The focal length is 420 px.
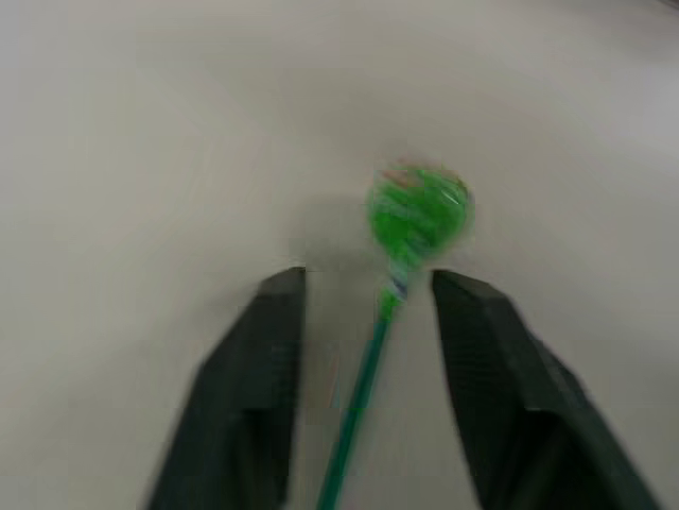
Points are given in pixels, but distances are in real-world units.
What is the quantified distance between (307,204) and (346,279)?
0.082ft

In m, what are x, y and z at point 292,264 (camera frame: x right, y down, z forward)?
(-0.011, 0.002, 0.109)

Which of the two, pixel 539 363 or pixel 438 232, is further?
pixel 438 232

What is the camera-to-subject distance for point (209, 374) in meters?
0.070

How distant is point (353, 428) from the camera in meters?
0.088

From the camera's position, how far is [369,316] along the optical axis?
10.6 centimetres

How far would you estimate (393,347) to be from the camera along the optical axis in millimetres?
103

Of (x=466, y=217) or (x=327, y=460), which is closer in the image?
(x=327, y=460)

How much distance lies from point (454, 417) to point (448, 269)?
0.045 meters

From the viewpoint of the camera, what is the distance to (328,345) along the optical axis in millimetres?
100

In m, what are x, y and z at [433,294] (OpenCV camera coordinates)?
(0.024, 0.009, 0.101)

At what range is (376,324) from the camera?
4.13 inches

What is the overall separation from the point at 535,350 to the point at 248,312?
4.9 centimetres

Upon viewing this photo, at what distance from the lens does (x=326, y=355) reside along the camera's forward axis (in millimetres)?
98

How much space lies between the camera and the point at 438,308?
96 mm

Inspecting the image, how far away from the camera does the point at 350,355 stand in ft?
0.326

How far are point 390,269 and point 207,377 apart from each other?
2.14 inches

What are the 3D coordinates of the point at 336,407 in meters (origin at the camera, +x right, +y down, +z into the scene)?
(0.000, 0.033, 0.092)

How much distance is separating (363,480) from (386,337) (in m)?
0.033
